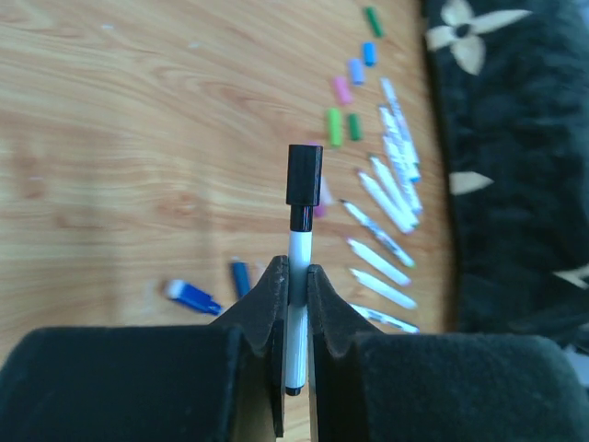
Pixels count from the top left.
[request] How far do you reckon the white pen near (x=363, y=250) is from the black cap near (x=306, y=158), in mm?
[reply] Close to 254 mm.
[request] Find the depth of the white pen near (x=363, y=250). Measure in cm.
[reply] It's 37.3 cm away.
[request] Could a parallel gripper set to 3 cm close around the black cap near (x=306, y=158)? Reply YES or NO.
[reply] YES
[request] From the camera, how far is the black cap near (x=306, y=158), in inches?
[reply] About 5.2 in.
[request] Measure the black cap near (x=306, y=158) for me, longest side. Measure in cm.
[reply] My estimate is 3.2 cm.
